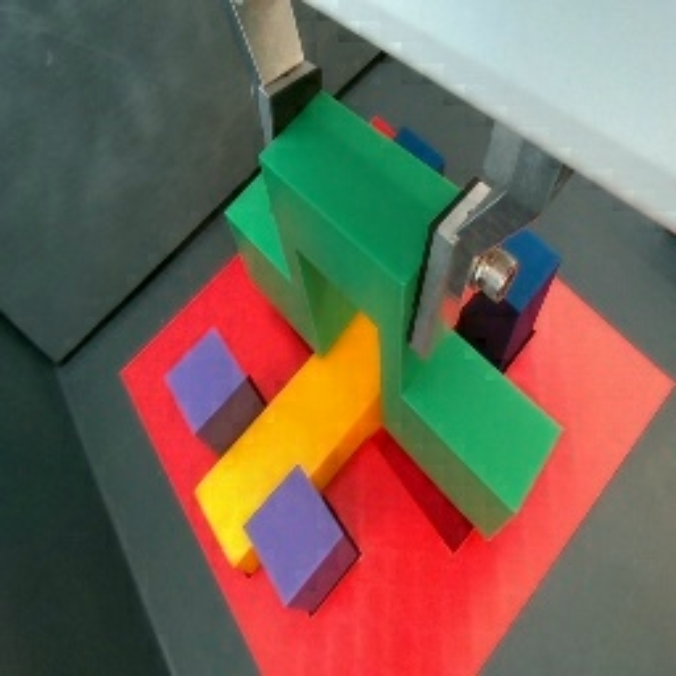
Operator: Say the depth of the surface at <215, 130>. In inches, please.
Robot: About 14 in.
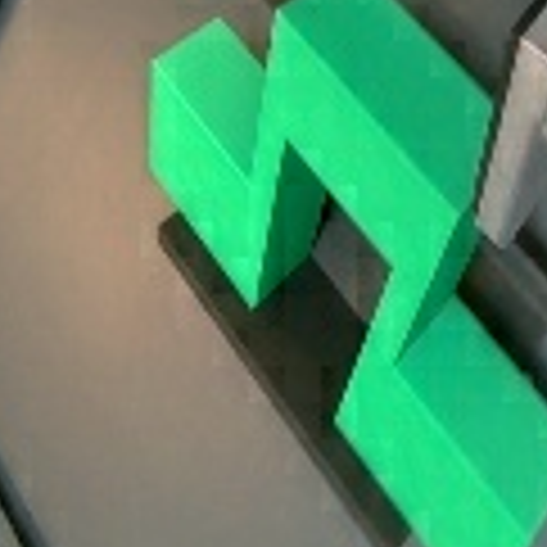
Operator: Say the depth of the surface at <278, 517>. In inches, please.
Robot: About 11 in.
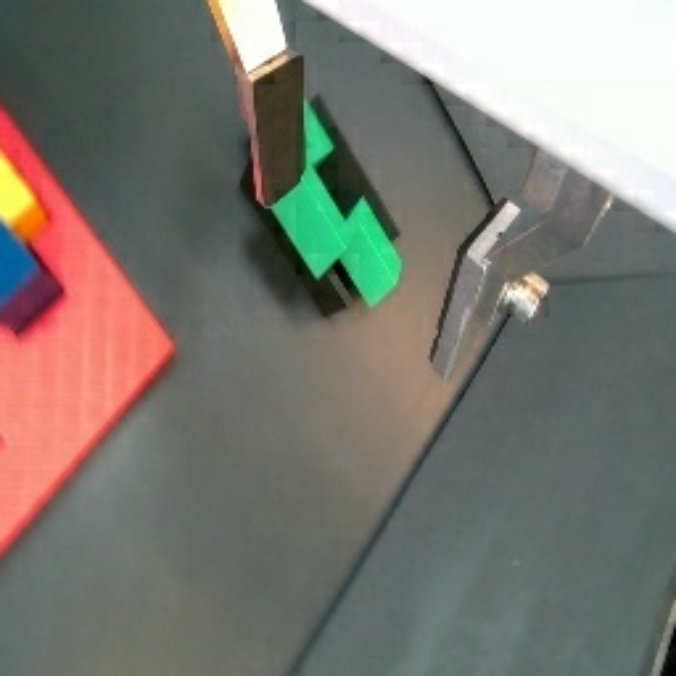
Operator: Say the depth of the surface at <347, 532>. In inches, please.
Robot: About 15 in.
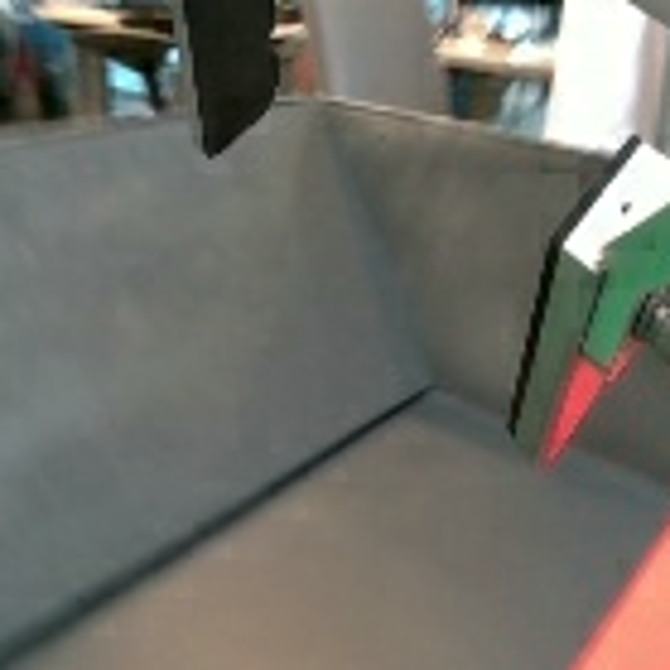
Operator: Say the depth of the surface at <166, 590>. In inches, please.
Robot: About 15 in.
